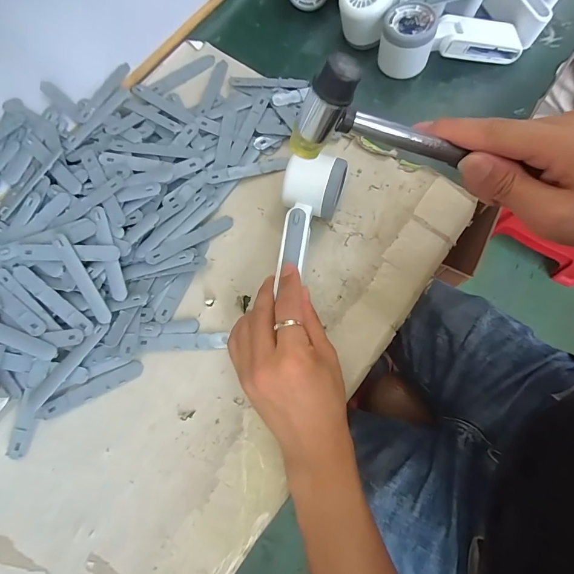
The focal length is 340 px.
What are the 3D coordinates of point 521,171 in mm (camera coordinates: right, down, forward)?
(149, -74, 218)

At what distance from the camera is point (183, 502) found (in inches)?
11.50

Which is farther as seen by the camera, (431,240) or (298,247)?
(431,240)

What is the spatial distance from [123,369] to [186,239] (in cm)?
14.0

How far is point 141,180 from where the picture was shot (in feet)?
1.15

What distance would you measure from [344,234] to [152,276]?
201mm

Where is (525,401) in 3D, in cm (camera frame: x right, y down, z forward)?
(29.3, 14.0, 42.0)

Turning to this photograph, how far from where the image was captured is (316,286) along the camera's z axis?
0.35 m

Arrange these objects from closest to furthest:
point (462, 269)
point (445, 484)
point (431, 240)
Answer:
1. point (431, 240)
2. point (445, 484)
3. point (462, 269)

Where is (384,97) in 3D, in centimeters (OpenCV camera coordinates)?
(11.6, -22.6, 40.9)

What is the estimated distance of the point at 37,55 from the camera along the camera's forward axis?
0.58 m

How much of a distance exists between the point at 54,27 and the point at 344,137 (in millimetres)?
548

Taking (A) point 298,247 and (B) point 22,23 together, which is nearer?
(A) point 298,247

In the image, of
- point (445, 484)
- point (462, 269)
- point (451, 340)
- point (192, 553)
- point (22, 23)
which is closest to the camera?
point (192, 553)

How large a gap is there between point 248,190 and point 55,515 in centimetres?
34.9

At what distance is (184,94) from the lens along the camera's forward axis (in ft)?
1.35

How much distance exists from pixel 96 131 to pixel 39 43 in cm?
37.2

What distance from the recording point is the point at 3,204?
1.148ft

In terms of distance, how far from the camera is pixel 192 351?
32.9cm

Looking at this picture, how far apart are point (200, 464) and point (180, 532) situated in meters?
0.05

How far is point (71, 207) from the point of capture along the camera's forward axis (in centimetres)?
33.9

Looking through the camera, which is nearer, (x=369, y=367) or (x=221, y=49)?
(x=369, y=367)

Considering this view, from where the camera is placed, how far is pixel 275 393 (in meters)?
0.26
